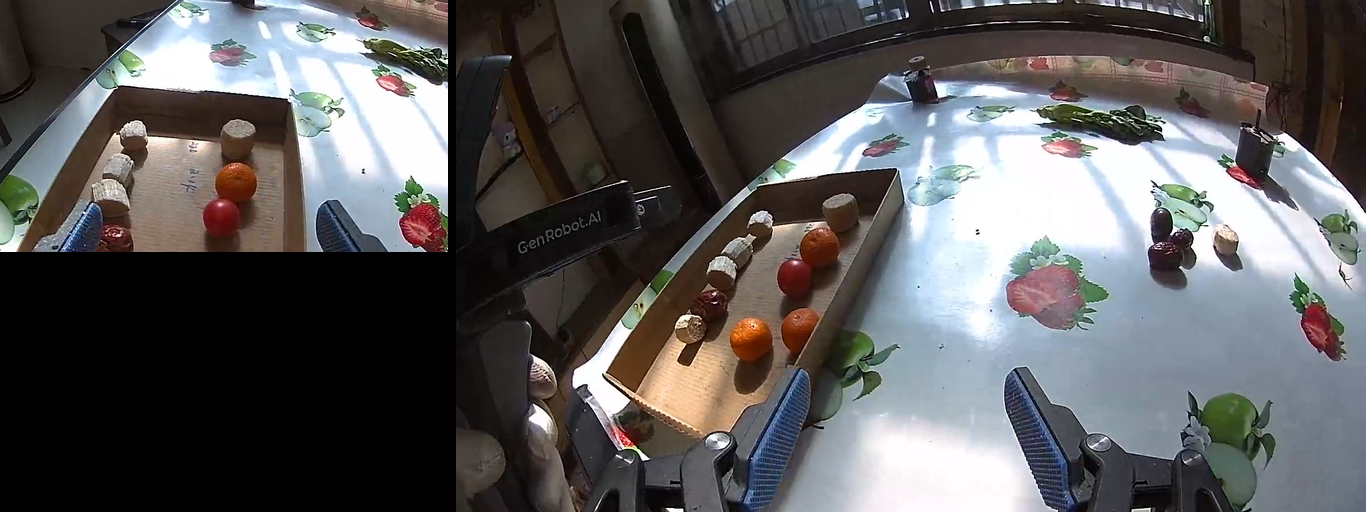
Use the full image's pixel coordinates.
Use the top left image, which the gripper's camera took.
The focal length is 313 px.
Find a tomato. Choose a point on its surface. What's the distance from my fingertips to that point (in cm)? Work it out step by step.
Where the fingertips would meet: pixel (208, 198), depth ≈ 13.1 cm
Tomato: pixel (222, 218), depth ≈ 23.3 cm
Ahead = object depth - fingertip depth = 23.3 - 13.1 = 10.2 cm
Right of the fingertips ≈ 1.0 cm
Down from the fingertips ≈ 4.3 cm
Straight-line distance = √(ahead² + right² + down²) = √(10.2² + 1.0² + 4.3²) = 11.1 cm
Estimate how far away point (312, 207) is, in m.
0.27
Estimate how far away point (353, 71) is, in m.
0.45
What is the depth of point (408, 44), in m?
0.54
